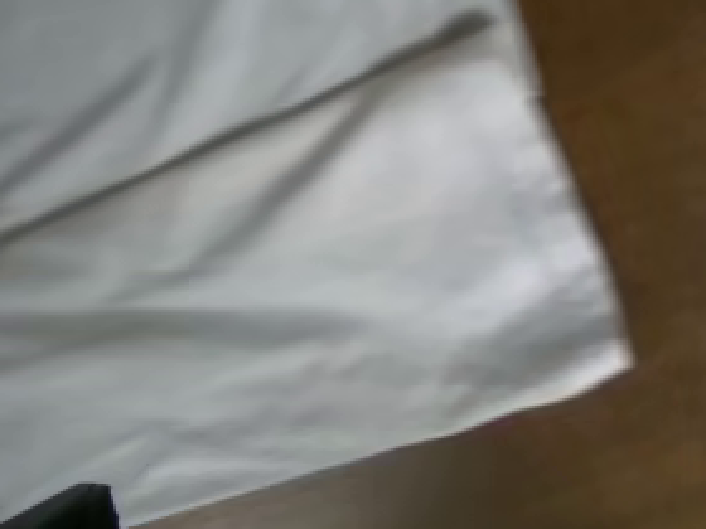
Q: Estimate the distance from the camera to the surface at [361, 81]. Use inches.
A: Approximately 12.4 inches
Q: Please report the distance between the lens and the surface at [573, 132]. Use inches.
A: Approximately 11.7 inches
Q: Estimate how far from the lens the surface at [324, 74] is. Use inches.
A: Approximately 12.6 inches
Q: What's the depth to the surface at [573, 500] (inches)?
A: Approximately 14.3 inches
Q: Estimate the distance from the camera to the surface at [561, 389]. Use inches.
A: Approximately 13.5 inches
Q: What's the distance to the surface at [356, 437] from the camera position (inches)?
A: Approximately 15.1 inches
Q: Give the depth of the surface at [197, 366] relative to the camera. Use inches.
A: Approximately 15.5 inches
Q: I'm wondering how far the surface at [561, 389] is from the surface at [197, 366]. Use inches.
A: Approximately 6.5 inches
